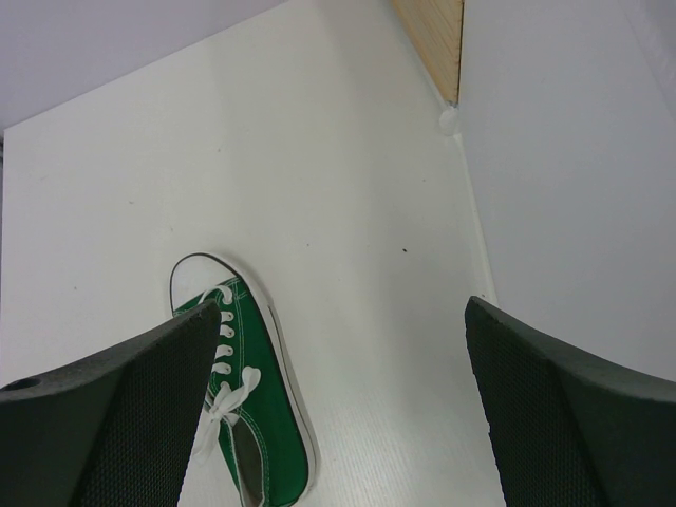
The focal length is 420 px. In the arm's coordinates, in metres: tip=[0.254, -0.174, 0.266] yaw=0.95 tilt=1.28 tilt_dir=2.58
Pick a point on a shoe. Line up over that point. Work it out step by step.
Shoe: at (259, 423)
Where the gripper would land: (399, 379)
Error right in the picture ≈ -0.112 m
Error up in the picture ≈ -0.037 m
Picture right, in the arm's axes = (cos(yaw), sin(yaw)) = (cos(0.95), sin(0.95)) = (0.582, 0.813)
Picture up, in the arm's axes = (-sin(yaw), cos(yaw)) = (-0.813, 0.582)
Move = error right × picture right + error up × picture up = -0.112 × (0.582, 0.813) + (-0.037) × (-0.813, 0.582) = (-0.035, -0.113) m
New position = tip + move = (0.254, -0.174) + (-0.035, -0.113) = (0.219, -0.287) m
Length of the move = √((-0.035)² + (-0.113)²) = 0.118 m
Lined up before moving (within 0.02 m)? 0.118 ≥ 0.02, so no
